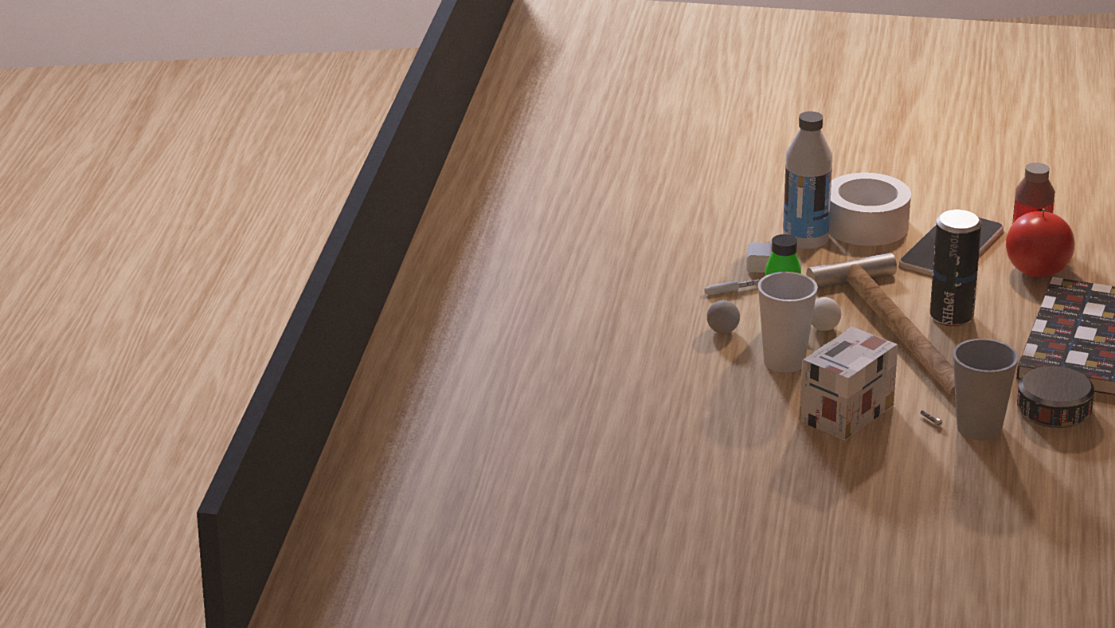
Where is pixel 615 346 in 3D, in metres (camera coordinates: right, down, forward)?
(0.068, 0.038, 3.361)

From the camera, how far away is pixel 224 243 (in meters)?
5.516

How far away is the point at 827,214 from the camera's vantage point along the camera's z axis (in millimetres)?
3558

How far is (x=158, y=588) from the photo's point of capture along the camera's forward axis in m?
4.522

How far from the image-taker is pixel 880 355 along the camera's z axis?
10.435ft

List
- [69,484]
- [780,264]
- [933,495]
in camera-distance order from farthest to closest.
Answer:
1. [69,484]
2. [780,264]
3. [933,495]

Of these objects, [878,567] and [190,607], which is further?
[190,607]

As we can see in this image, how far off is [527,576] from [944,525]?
17.91 inches

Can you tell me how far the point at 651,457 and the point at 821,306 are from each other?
0.346 m

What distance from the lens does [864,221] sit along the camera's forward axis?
3557mm

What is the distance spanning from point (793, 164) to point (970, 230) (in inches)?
11.07

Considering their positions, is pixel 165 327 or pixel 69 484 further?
pixel 165 327

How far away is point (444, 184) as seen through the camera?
12.214 ft

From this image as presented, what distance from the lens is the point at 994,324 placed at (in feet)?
11.164

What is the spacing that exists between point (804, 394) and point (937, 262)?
0.289 meters

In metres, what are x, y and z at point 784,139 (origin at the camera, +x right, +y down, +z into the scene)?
(0.307, -0.235, 3.833)

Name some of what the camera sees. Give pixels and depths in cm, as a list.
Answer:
- box (848,382): 314.2 cm
- cup (983,386): 313.5 cm

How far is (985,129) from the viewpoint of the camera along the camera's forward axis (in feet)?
12.661
